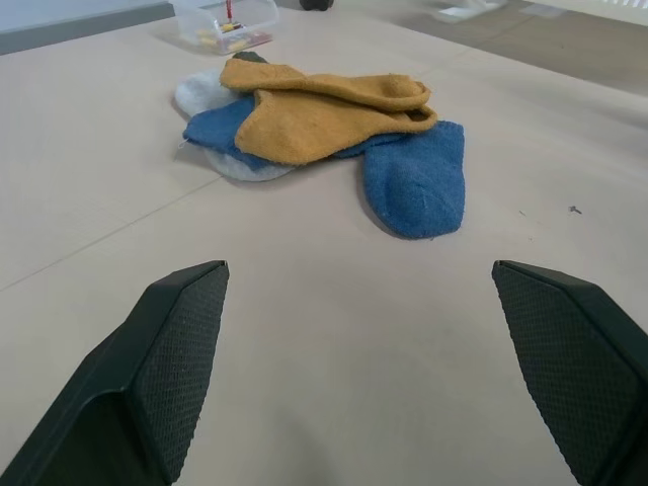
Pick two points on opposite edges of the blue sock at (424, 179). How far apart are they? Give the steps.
Real span ≈ 7.1 cm
Edge pixels: (363, 181), (463, 179)
Span in pixels = sqrt((463 - 363)^2 + (181 - 179)^2) = 100 px
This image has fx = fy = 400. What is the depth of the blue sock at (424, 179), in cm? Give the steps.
Depth = focal length * real span / span in pixels = 400 * 7.1 / 100 = 28.4 cm
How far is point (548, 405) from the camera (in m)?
0.077
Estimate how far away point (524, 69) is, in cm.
44.9
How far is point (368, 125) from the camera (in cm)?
30.7
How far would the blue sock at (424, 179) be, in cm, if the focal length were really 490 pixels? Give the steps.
Depth = focal length * real span / span in pixels = 490 * 7.1 / 100 = 34.8 cm
